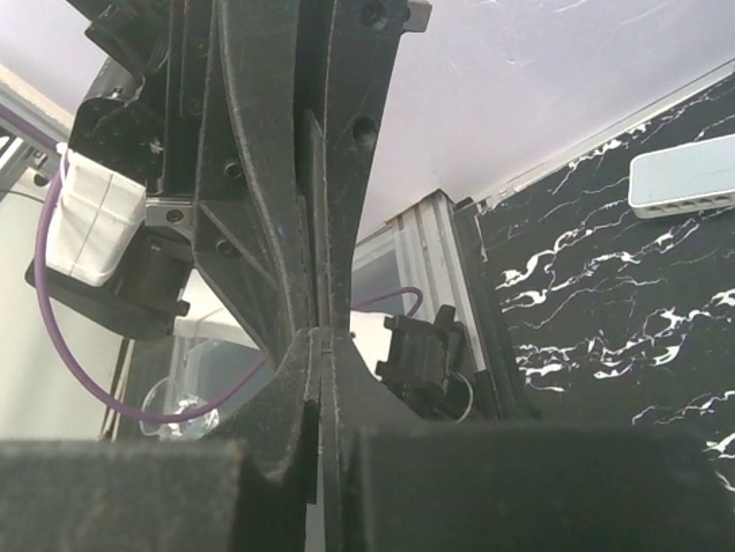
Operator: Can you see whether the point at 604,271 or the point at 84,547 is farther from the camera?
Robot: The point at 604,271
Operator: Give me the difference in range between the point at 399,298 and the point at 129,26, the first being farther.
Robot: About 55.4cm
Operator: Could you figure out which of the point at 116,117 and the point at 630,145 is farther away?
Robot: The point at 630,145
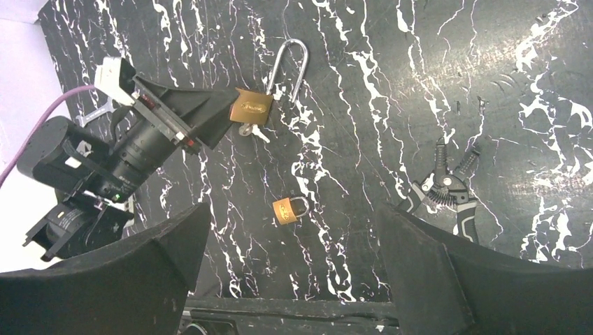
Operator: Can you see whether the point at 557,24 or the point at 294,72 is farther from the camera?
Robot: The point at 294,72
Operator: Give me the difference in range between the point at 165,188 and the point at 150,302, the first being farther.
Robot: About 50.4cm
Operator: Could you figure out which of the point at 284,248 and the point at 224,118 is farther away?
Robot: The point at 284,248
